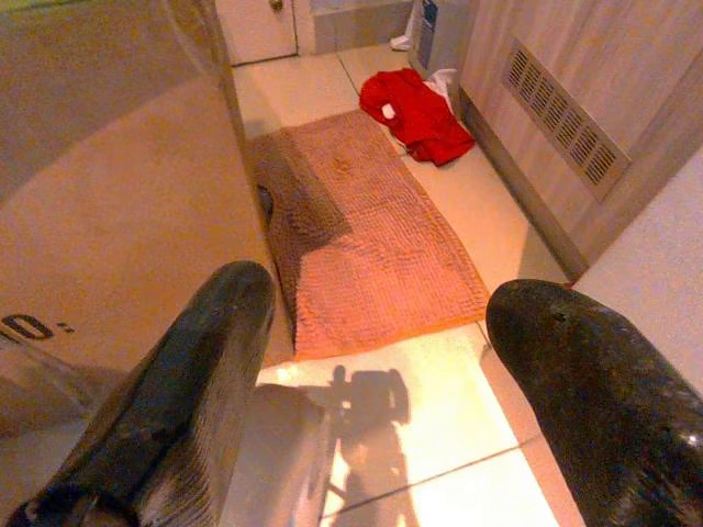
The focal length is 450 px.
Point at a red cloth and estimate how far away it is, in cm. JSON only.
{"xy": [425, 126], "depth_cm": 91.6}
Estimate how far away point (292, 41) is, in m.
1.125
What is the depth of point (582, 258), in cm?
67.2
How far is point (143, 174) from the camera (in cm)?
30.5
